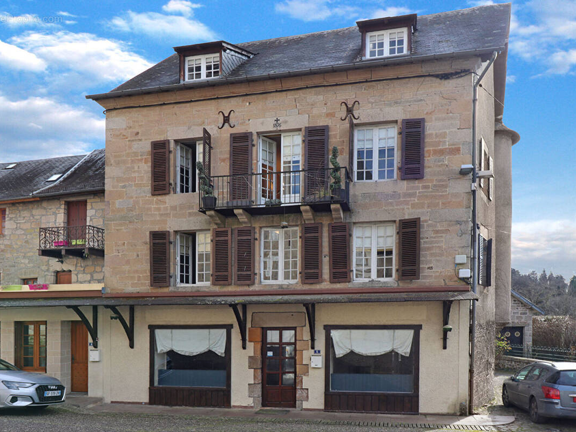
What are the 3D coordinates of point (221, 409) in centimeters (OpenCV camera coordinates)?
(-163, 470, 1595)

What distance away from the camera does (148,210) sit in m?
17.2

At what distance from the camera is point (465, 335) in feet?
47.6

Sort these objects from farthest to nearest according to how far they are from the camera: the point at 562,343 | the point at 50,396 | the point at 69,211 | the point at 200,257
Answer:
the point at 562,343, the point at 69,211, the point at 200,257, the point at 50,396

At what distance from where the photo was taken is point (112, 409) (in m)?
16.1

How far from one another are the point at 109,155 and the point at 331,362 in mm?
8101

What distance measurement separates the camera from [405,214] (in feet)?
49.7

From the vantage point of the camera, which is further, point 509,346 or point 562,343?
point 562,343

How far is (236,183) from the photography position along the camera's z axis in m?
16.3

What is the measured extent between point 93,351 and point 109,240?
9.73ft

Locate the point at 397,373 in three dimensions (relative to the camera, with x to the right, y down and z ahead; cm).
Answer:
(251, 360, 1496)

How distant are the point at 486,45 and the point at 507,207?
596 cm

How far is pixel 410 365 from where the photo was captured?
14.9 m

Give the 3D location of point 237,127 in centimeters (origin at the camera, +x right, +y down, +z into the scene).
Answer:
(-129, -226, 1668)

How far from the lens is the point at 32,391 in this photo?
556 inches

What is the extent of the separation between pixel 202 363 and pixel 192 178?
16.1 feet

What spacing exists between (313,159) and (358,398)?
18.8 feet

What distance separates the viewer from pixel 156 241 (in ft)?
55.7

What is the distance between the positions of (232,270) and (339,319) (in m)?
2.96

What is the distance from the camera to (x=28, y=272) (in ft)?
75.1

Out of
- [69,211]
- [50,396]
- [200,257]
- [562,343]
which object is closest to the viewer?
[50,396]

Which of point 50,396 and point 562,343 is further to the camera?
point 562,343

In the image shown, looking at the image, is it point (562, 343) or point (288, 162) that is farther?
point (562, 343)
